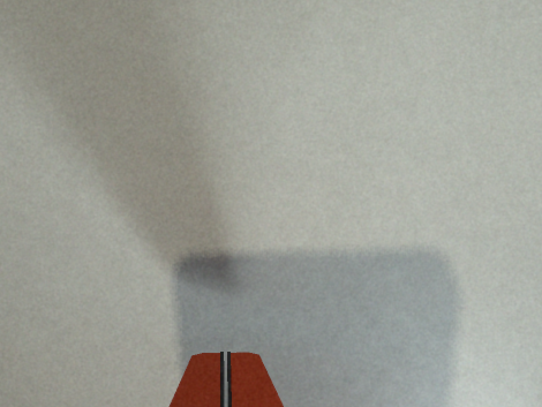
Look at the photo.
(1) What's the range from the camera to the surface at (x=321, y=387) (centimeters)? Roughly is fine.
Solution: 16 centimeters
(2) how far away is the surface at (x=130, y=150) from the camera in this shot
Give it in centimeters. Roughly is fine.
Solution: 14 centimeters
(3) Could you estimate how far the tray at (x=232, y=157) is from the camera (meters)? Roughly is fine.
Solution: 0.14 meters
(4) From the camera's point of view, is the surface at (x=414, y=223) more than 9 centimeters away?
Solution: yes
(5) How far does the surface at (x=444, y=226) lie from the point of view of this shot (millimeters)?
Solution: 140 millimeters
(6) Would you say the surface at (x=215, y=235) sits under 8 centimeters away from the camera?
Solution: no
